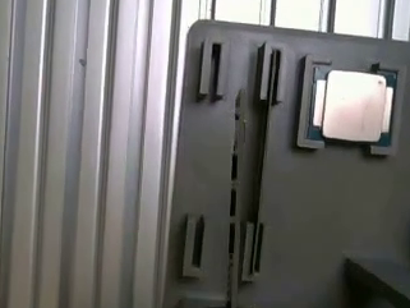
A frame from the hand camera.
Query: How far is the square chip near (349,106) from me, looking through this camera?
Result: Maybe 315 millimetres.
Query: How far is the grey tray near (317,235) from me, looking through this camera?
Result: Maybe 327 millimetres.
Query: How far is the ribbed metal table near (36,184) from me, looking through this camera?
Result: Maybe 319 millimetres.
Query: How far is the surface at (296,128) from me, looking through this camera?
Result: Maybe 324 millimetres.
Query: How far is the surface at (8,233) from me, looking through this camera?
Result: Maybe 318 millimetres.
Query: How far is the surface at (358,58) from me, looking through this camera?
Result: Maybe 329 millimetres.
